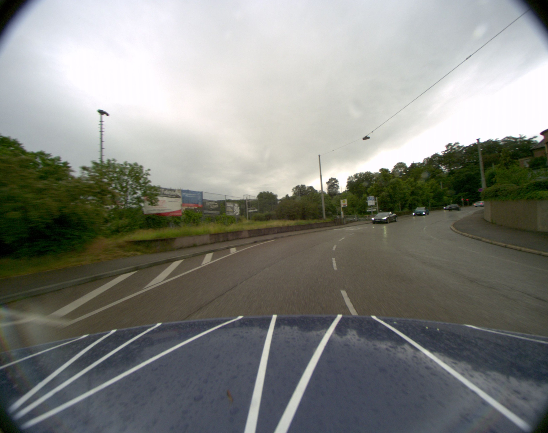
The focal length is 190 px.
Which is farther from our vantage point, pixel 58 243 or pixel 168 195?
pixel 168 195

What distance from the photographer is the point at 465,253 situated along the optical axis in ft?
26.0

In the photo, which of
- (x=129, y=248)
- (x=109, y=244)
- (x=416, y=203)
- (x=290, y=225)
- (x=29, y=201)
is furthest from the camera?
(x=416, y=203)

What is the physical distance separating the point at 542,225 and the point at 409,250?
7.71 m

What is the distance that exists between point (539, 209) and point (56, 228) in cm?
2130

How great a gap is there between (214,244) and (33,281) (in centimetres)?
660

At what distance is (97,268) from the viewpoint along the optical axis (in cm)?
617

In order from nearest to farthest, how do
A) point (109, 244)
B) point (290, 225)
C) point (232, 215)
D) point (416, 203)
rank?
point (109, 244), point (290, 225), point (232, 215), point (416, 203)

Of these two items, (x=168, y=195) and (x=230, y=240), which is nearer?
(x=230, y=240)

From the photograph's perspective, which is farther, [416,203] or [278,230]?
[416,203]

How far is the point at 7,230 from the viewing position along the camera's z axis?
5602mm

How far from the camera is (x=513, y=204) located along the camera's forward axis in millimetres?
11718

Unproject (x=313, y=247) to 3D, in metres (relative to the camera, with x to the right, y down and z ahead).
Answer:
(1.93, 1.48, 9.78)

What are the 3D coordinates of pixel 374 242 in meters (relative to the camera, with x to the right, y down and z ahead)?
(5.73, 1.38, 11.05)

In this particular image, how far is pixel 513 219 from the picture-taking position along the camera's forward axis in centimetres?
1173

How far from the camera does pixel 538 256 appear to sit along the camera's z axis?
6.78 meters

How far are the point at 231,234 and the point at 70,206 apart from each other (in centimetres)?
712

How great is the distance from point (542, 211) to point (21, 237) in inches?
835

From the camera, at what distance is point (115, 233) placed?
13005mm

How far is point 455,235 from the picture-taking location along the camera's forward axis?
12011 millimetres

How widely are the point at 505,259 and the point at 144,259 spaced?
13.2 meters

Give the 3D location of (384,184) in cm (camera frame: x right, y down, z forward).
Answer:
(2204, -682, 3865)

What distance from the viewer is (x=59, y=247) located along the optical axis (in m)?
6.23
